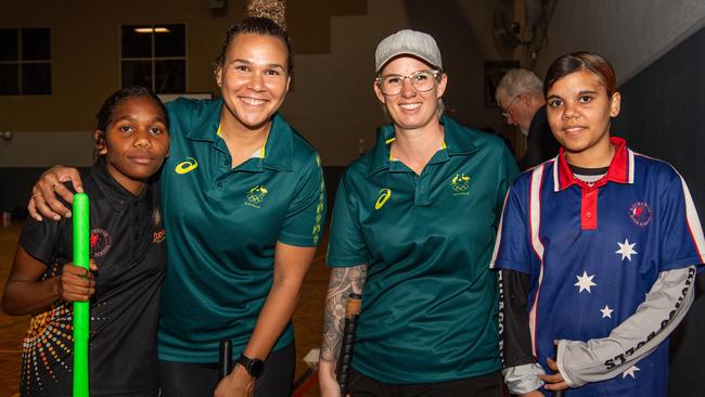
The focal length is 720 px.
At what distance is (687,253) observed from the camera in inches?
71.0

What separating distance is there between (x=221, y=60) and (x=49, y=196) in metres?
0.67

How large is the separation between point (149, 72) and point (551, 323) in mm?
15766

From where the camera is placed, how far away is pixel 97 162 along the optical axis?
2104 millimetres

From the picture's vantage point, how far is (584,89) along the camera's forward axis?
1973mm

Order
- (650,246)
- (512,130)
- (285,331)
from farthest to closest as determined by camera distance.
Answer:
1. (512,130)
2. (285,331)
3. (650,246)

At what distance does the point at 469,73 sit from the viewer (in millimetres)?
15680

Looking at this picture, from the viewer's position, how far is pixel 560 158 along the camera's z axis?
2014mm

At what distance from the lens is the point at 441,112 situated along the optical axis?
2195mm

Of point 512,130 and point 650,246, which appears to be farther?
point 512,130

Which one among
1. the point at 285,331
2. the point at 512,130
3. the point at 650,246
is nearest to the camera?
the point at 650,246

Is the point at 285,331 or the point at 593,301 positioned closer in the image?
the point at 593,301

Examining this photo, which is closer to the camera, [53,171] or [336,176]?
[53,171]

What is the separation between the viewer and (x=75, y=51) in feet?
54.4

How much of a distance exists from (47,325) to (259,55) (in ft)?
3.11

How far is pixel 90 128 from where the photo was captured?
16.5 m

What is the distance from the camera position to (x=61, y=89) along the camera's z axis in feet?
54.5

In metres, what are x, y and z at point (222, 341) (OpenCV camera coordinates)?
(-0.32, 0.36, 1.81)

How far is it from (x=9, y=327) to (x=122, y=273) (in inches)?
194

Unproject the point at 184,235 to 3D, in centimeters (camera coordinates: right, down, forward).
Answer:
(-48, 11, 209)

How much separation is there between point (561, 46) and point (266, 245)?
20.4ft

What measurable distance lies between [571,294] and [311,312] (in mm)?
4822

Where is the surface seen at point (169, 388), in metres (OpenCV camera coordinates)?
(-0.53, 0.56, 2.11)
